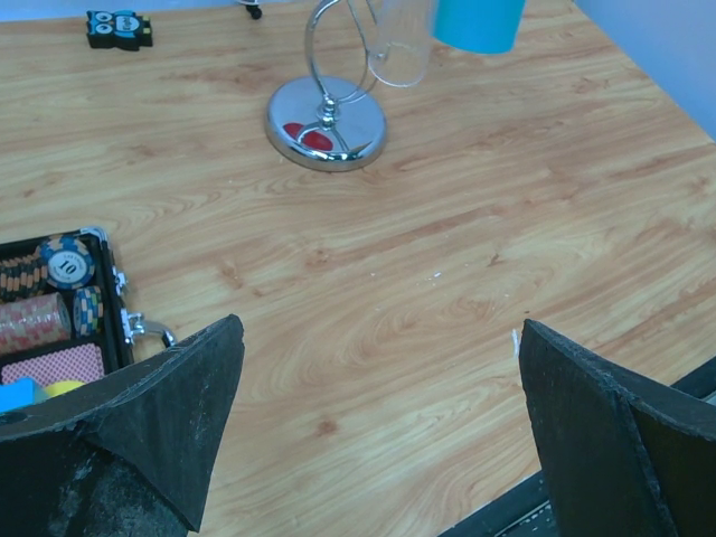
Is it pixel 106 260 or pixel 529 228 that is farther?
pixel 529 228

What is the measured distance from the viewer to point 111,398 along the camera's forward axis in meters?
0.087

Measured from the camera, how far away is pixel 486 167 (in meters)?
0.614

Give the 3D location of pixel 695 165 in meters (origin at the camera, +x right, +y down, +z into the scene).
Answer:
(0.512, -0.157, 0.703)

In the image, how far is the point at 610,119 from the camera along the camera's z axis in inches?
28.41

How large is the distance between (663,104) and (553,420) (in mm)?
861

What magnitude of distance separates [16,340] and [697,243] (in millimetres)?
750

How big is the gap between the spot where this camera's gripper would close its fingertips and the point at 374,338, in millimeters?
316

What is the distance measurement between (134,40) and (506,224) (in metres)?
0.501

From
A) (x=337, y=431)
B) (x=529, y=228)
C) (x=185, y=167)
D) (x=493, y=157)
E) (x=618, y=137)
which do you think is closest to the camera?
(x=337, y=431)

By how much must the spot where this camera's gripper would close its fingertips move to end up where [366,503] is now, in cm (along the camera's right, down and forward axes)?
(0.0, 17.0, 23.5)

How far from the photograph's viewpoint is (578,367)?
103 millimetres

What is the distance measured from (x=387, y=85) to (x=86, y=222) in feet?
1.340

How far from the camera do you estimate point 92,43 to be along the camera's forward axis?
1.945 ft

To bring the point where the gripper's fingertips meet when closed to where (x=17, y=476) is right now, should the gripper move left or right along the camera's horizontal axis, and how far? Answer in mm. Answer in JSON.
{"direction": "left", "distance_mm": 48}

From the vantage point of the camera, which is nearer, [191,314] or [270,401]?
[270,401]

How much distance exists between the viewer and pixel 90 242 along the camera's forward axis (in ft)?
1.399

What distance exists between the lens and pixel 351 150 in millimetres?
561

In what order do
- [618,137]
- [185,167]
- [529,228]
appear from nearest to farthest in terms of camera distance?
[185,167], [529,228], [618,137]

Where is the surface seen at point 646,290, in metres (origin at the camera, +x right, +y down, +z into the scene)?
(0.343, 0.026, 0.554)

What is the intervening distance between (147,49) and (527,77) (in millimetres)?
540

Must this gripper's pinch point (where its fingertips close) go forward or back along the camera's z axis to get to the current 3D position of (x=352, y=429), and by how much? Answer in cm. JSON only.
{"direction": "forward", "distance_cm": 26.4}

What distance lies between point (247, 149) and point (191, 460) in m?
0.489

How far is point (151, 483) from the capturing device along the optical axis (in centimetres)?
9.3

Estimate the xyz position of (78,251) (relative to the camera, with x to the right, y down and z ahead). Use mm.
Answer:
(-235, -15, 419)

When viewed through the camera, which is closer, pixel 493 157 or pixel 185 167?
pixel 185 167

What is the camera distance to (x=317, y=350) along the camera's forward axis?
0.445 m
